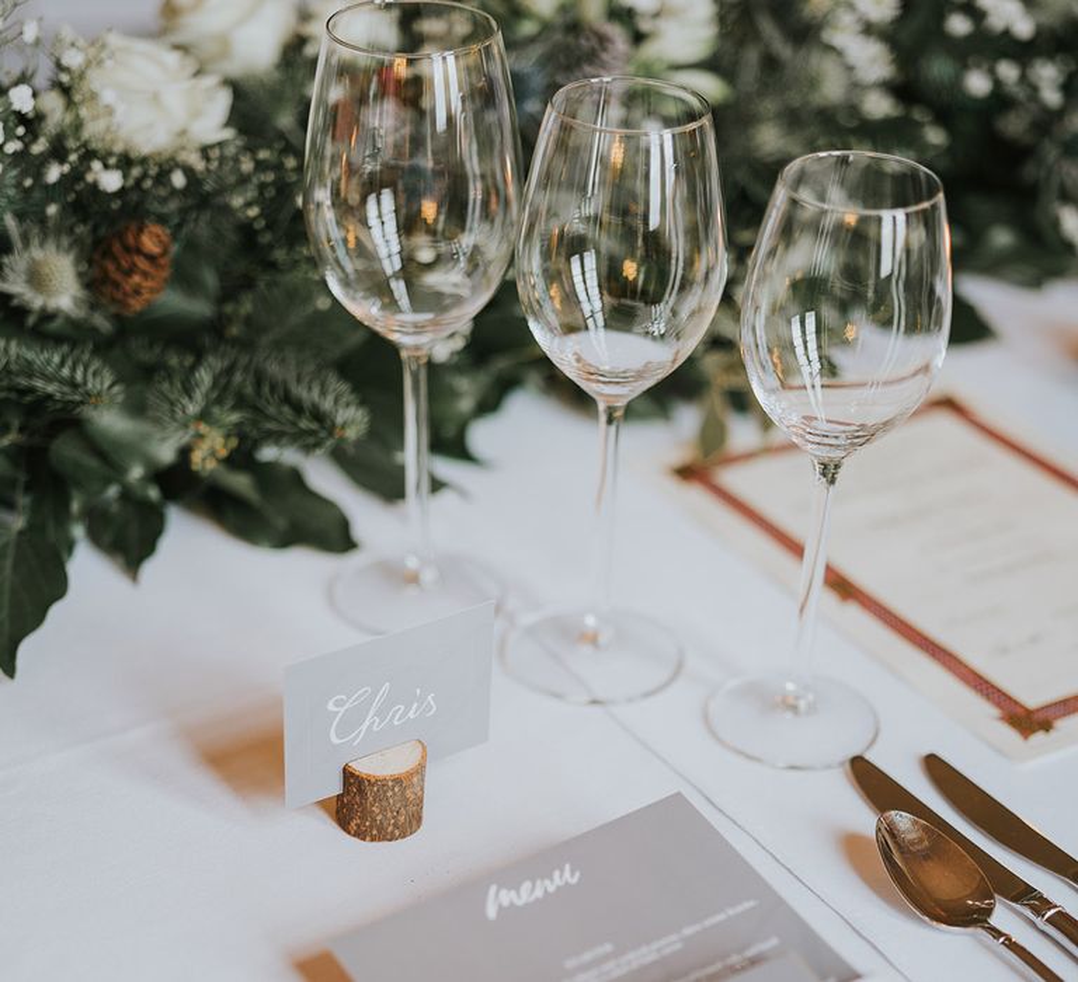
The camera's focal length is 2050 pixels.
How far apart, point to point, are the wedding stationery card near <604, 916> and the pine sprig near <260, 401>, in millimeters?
About 299 millimeters.
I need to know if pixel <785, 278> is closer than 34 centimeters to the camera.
no
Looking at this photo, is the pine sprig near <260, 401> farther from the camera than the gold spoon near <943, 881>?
yes
